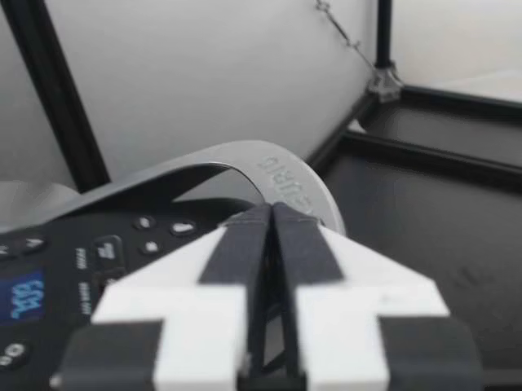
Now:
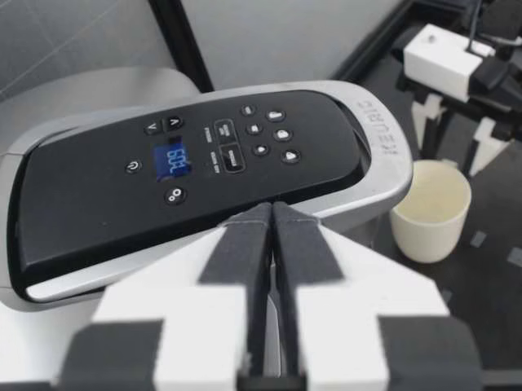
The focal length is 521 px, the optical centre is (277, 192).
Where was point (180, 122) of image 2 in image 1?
[43, 243]
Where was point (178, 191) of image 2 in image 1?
[17, 349]
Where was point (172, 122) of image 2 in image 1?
[31, 243]
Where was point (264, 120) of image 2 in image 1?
[166, 237]
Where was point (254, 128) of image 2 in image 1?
[151, 246]
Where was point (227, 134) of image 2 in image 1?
[111, 257]
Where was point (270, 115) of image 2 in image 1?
[175, 229]
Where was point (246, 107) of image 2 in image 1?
[142, 219]
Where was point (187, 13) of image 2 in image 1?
[91, 123]
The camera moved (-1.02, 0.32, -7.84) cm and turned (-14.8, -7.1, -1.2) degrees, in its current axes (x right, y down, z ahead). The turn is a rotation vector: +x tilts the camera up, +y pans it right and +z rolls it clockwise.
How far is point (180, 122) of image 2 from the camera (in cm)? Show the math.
Same point in image 1: (43, 243)
Lens distortion: small
Without the rotation = (43, 243) rotated by (14.8, 7.1, 1.2) degrees = (116, 104)
Shift in x = 116 - 180 = -64 px
Pixels from centre = 116 - 277 = -161 px
Depth = (focal length * move right - pixels from centre * move ahead) / shift = (521 * (-1.02) - (-161) * (-7.84)) / (-64) = (-531.42 - 1262.24) / (-64) = -1793.66 / (-64) = 28.0 cm
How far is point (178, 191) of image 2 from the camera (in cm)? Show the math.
Same point in image 1: (17, 349)
Lens distortion: small
Without the rotation = (17, 349) rotated by (14.8, 7.1, 1.2) degrees = (100, 201)
Shift in x = 100 - 178 = -78 px
Pixels from centre = 100 - 277 = -177 px
Depth = (focal length * move right - pixels from centre * move ahead) / shift = (521 * (-1.02) - (-177) * (-7.84)) / (-78) = (-531.42 - 1387.68) / (-78) = -1919.1 / (-78) = 24.6 cm
